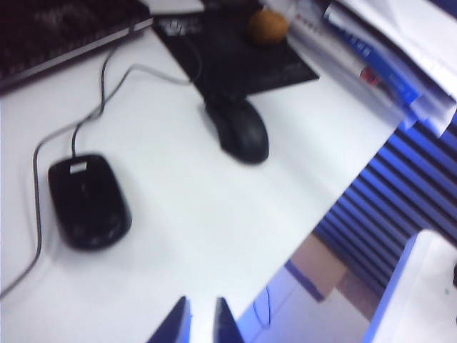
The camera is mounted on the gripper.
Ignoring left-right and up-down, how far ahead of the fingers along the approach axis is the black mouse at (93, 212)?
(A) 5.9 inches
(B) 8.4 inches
(A)
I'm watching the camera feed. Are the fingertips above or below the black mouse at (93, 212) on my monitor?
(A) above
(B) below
(B)
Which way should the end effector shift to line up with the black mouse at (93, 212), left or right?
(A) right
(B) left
(B)
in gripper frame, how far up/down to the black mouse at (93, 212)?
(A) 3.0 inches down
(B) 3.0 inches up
(A)
